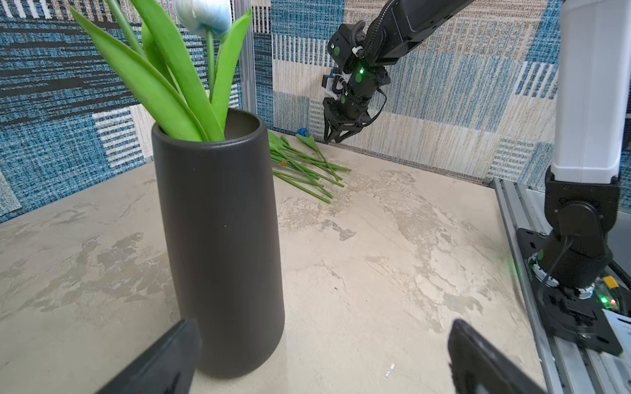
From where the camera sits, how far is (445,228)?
0.454 meters

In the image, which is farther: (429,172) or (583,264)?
(429,172)

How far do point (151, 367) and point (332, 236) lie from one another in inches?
13.94

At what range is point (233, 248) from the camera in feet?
0.581

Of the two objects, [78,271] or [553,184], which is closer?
[553,184]

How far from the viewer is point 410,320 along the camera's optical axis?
30.8 centimetres

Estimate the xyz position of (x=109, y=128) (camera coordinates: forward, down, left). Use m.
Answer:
(0.525, -0.130, 0.413)

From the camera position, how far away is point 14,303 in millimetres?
296

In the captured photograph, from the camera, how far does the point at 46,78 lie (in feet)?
1.390

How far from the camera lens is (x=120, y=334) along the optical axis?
0.277 metres

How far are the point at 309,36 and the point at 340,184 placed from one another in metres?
0.400

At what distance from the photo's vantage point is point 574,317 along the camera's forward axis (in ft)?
1.026

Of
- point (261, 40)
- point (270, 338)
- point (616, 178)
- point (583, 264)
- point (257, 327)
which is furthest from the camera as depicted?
point (261, 40)

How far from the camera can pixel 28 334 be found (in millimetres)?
271

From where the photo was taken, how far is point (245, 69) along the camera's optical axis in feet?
2.581

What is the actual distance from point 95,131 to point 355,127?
0.516 m

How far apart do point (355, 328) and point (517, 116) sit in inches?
22.07

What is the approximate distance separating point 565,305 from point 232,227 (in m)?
0.406

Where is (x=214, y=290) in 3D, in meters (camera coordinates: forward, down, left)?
(0.188, 0.061, 0.071)

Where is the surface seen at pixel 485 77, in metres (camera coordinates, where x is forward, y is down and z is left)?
(0.543, -0.243, -0.369)

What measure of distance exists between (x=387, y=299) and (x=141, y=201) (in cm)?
42.8

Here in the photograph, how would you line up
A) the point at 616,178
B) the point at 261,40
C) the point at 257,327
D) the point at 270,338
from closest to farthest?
the point at 257,327 → the point at 270,338 → the point at 616,178 → the point at 261,40
